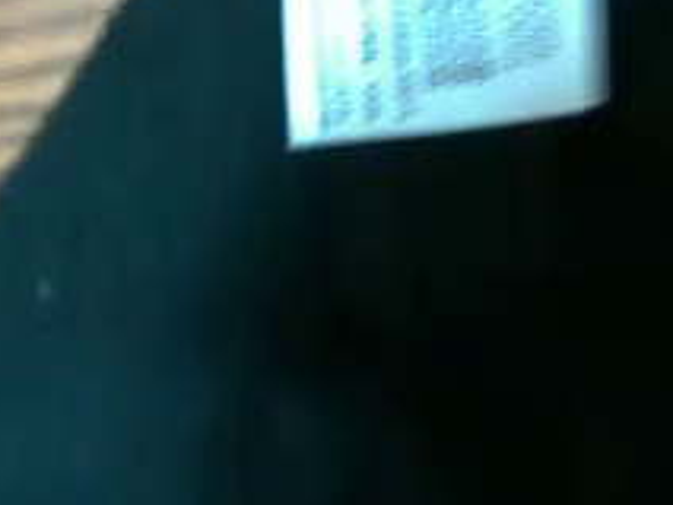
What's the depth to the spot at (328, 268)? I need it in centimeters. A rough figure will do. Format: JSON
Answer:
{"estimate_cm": 13}
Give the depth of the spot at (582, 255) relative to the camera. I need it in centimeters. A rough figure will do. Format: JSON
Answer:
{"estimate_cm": 13}
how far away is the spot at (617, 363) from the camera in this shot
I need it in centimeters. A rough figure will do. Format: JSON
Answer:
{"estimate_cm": 13}
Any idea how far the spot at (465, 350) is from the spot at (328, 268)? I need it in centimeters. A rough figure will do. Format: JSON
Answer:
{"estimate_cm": 2}
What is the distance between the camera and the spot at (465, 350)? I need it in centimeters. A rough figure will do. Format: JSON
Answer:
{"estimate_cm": 13}
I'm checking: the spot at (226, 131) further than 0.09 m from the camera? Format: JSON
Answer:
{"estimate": true}
